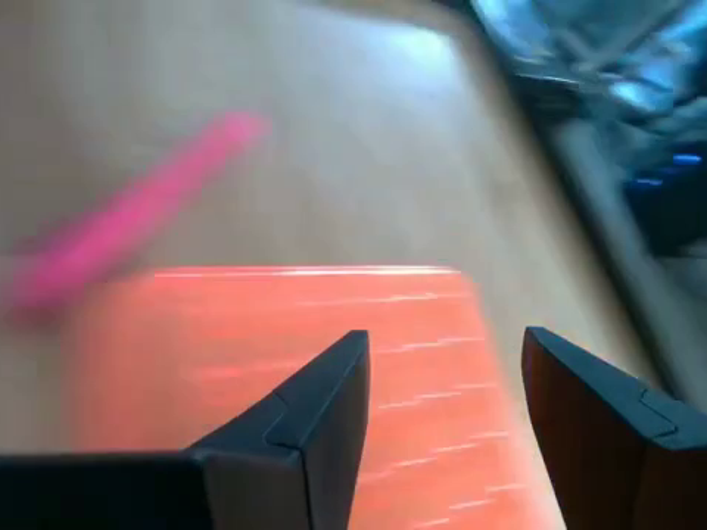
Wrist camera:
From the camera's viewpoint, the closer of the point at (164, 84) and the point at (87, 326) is the point at (87, 326).
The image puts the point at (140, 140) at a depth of 205 millimeters.
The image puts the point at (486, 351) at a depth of 253 millimeters.
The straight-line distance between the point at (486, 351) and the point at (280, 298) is 117 millimeters.
